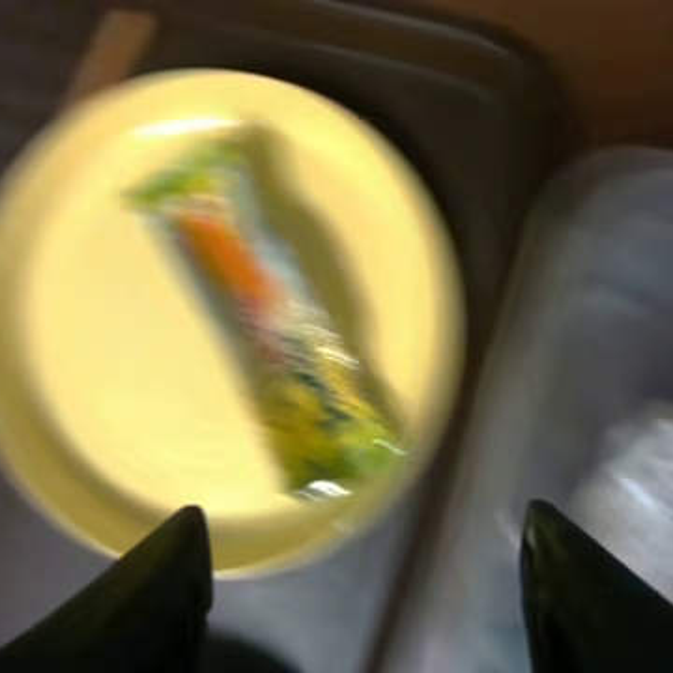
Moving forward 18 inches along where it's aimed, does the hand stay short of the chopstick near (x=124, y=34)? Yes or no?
no
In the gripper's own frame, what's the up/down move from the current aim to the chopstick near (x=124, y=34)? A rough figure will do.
3 inches up
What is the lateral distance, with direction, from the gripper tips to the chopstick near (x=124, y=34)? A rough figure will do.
4 inches left
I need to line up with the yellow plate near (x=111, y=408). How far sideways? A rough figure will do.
4 inches left
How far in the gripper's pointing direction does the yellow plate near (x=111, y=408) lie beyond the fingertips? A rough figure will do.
5 inches
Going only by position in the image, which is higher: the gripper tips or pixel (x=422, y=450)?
pixel (x=422, y=450)
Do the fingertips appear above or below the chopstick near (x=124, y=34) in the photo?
below
